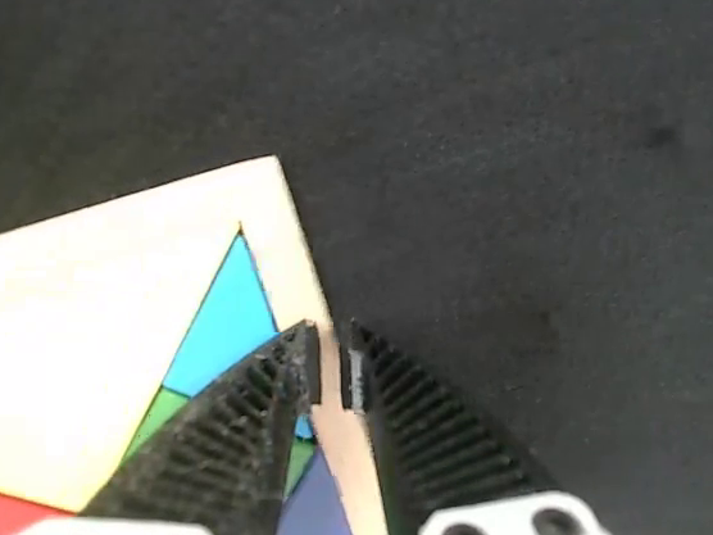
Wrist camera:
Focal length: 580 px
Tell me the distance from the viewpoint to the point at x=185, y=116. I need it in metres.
Approximately 0.119 m

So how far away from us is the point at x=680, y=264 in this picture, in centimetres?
Approximately 16.7 cm

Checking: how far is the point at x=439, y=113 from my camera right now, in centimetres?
Approximately 13.7 cm

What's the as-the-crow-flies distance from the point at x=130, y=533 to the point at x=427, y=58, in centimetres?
Approximately 11.0 cm

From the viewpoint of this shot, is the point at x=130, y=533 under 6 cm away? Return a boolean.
False

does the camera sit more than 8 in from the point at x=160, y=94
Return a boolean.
False

